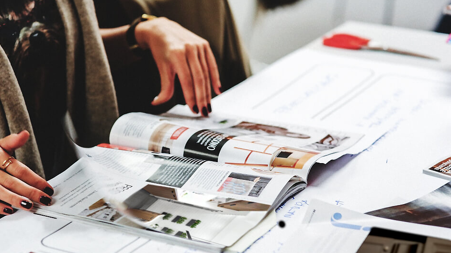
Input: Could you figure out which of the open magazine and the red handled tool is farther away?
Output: the red handled tool
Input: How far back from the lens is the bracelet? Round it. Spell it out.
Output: one hundred thirty-three centimetres
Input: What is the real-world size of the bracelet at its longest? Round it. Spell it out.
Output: seven centimetres
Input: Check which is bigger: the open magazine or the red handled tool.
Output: the open magazine
